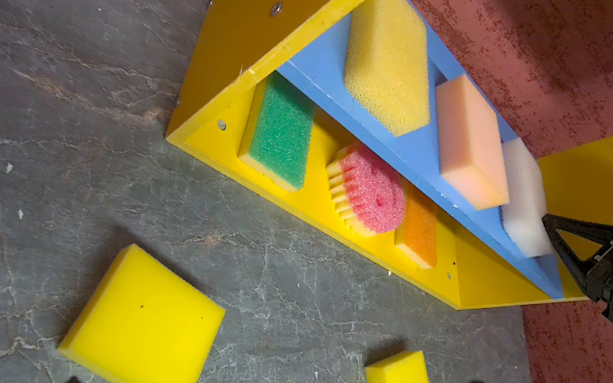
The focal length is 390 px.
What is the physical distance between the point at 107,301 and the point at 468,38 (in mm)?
568

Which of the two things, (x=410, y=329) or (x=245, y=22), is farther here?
(x=410, y=329)

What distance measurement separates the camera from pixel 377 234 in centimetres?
49.7

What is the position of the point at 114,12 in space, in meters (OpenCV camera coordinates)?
(-0.167, -0.144, 0.320)

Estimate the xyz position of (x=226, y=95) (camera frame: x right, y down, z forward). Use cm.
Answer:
(-5.8, -6.4, 26.9)

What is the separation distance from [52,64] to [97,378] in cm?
21.0

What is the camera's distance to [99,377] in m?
0.244

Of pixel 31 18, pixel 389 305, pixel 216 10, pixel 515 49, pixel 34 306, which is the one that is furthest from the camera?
pixel 515 49

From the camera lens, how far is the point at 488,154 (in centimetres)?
37.0

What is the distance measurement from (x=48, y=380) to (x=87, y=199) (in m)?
0.110

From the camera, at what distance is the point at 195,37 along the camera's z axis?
0.380 m

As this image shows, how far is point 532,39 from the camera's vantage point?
22.48 inches

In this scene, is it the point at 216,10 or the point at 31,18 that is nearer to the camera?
the point at 31,18

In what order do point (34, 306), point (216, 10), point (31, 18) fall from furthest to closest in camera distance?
point (216, 10), point (31, 18), point (34, 306)

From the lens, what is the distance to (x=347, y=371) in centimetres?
41.3

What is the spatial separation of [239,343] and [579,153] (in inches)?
21.17

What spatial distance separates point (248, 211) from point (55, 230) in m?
0.168

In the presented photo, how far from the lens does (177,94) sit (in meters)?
0.346

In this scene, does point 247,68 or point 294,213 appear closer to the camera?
point 247,68

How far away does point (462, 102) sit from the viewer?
372mm

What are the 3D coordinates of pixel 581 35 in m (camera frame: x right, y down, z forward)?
(0.370, -0.199, 0.559)

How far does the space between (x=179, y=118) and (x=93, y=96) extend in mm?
66

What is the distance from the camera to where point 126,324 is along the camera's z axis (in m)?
0.237
